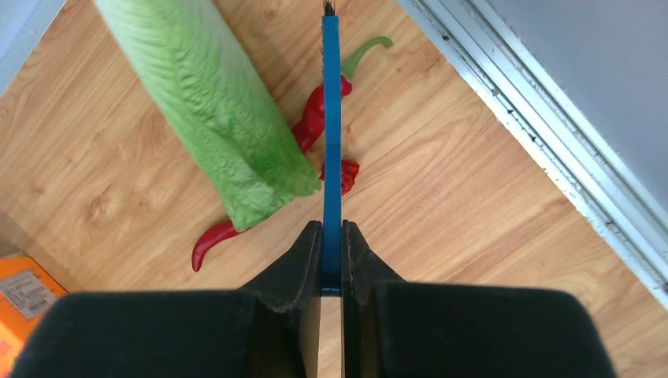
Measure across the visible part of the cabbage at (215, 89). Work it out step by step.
Real size ≈ 7.8 cm
Edges: (167, 120), (253, 65)
Apparent size = √((253 - 167)² + (120 - 65)²) = 102 px
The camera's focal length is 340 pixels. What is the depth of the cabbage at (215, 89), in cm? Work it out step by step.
Distance = focal length × real size / apparent size = 340 × 7.8 / 102 = 26.0 cm
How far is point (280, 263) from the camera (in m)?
0.095
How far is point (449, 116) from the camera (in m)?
0.297
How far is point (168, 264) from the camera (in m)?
0.364
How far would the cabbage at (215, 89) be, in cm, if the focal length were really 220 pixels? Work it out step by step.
Distance = focal length × real size / apparent size = 220 × 7.8 / 102 = 16.8 cm
